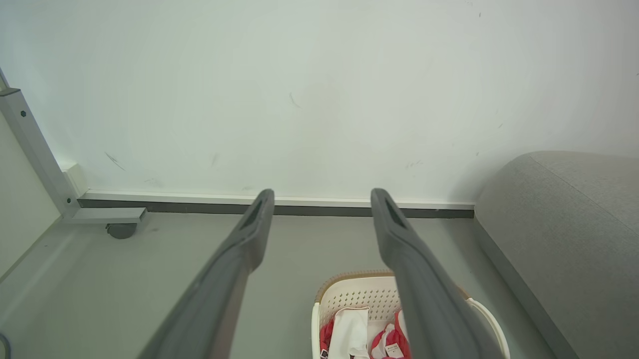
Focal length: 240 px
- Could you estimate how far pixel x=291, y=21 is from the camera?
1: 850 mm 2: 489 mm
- 2
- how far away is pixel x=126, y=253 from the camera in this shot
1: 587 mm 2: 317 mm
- 1
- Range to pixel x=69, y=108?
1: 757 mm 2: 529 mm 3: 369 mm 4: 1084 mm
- 2
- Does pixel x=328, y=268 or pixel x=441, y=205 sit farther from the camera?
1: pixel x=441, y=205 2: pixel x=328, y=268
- 1
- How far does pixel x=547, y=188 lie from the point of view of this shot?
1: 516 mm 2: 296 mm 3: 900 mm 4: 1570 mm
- 1
